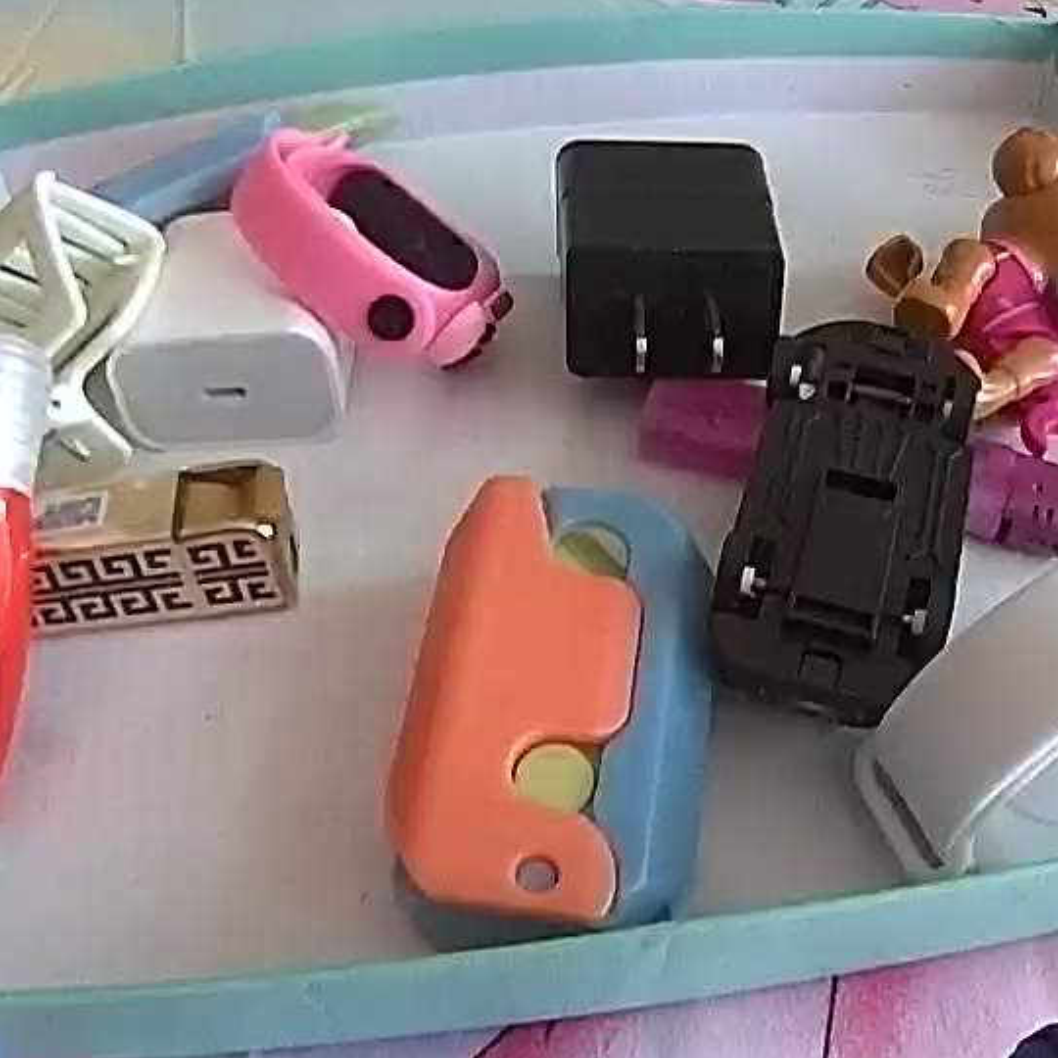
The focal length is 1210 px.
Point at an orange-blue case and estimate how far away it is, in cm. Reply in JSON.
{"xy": [545, 704], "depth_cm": 15.8}
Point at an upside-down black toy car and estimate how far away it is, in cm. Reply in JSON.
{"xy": [839, 528], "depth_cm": 16.5}
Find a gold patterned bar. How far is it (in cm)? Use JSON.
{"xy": [155, 567], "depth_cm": 18.3}
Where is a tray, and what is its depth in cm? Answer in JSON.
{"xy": [155, 1017], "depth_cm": 13.5}
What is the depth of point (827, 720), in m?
0.163
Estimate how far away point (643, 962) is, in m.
0.136
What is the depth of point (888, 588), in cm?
16.2
